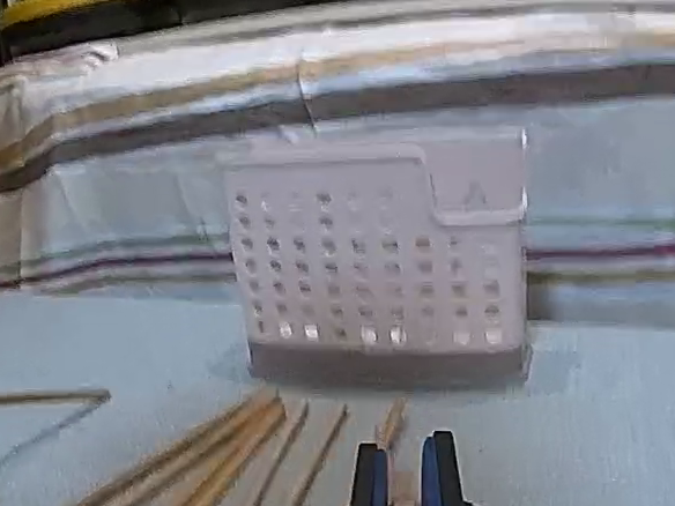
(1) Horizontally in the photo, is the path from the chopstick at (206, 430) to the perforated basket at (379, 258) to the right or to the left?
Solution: right
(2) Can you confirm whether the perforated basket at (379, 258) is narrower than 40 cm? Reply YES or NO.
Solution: YES
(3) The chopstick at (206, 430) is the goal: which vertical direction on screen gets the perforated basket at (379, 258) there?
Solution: down
